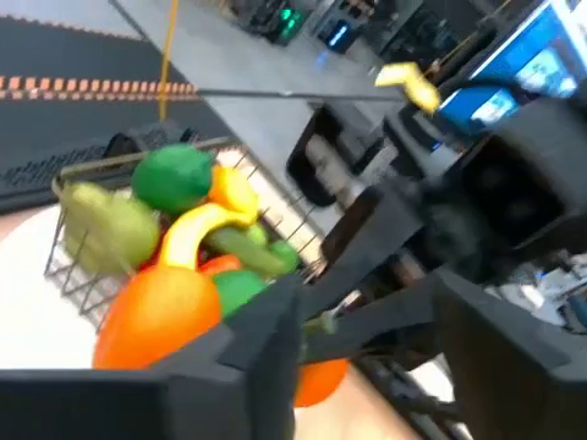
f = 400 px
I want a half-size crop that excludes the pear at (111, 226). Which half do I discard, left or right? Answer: left
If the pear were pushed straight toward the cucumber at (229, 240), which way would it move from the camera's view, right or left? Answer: right
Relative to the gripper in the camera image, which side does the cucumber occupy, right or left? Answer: left
